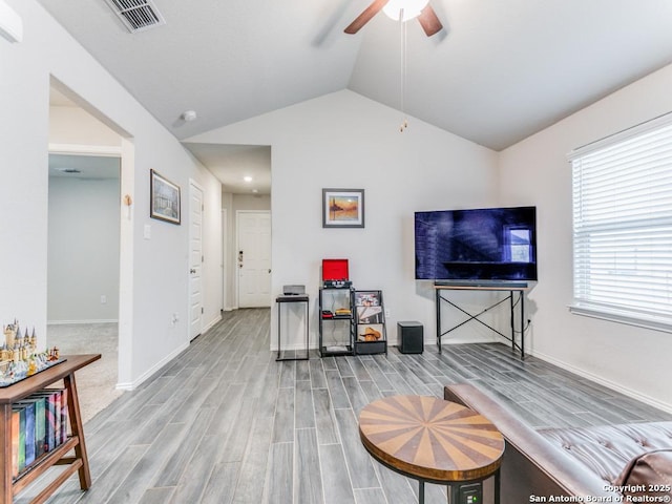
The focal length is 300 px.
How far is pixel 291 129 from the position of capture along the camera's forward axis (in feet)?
12.4

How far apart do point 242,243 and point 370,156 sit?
3867 mm

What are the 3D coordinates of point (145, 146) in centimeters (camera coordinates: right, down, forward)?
(-180, -100, 285)

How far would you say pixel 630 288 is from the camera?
8.11 feet

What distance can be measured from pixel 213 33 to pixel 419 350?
364 centimetres

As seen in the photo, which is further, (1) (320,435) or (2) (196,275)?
(2) (196,275)

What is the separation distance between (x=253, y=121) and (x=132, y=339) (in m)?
2.74

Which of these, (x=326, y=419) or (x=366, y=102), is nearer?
(x=326, y=419)

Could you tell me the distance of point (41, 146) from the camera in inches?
65.5

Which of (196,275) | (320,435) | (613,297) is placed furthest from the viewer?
(196,275)

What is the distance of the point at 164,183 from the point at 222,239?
303 centimetres

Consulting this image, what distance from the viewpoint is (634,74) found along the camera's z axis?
2.33 meters

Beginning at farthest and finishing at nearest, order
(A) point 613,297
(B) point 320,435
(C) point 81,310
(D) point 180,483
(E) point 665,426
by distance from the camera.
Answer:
1. (C) point 81,310
2. (A) point 613,297
3. (B) point 320,435
4. (D) point 180,483
5. (E) point 665,426

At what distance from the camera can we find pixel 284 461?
1694 mm

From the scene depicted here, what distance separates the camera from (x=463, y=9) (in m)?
2.33

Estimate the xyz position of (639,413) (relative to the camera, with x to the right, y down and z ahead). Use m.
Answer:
(2.18, 1.16, 2.16)

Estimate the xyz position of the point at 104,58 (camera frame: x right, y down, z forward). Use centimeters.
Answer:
(-166, -139, 217)

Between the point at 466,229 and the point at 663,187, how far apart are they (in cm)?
158

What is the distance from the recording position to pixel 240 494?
1.46m

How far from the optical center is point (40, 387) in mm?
1168

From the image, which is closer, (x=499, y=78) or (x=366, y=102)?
(x=499, y=78)

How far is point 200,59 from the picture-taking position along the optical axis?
2.52m

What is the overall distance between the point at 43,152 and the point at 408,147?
355cm
